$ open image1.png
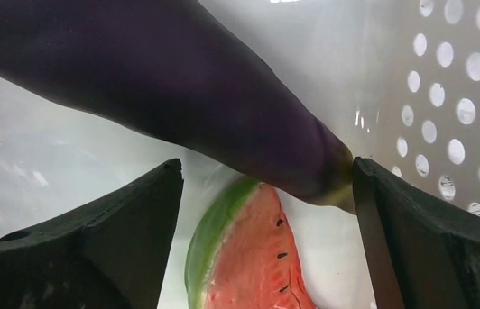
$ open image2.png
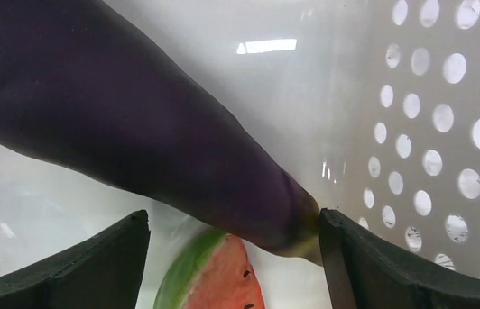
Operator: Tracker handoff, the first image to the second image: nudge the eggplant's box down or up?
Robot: down
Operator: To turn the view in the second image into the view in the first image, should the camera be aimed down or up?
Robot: down
